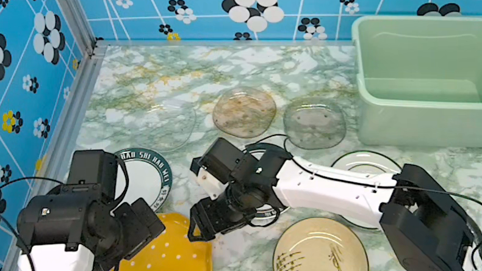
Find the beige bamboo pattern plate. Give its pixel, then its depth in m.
(321, 265), 0.855 m
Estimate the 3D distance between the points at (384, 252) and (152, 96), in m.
0.646
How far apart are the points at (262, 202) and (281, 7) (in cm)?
64.2
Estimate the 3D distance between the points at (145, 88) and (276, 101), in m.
0.334
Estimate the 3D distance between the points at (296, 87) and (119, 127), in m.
0.437
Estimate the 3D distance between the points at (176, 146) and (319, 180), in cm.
49.7
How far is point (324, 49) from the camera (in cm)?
121.8
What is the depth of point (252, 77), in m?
1.157
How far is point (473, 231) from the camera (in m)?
0.885
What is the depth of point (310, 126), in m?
1.056
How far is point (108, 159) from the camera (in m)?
0.604
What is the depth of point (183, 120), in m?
1.073
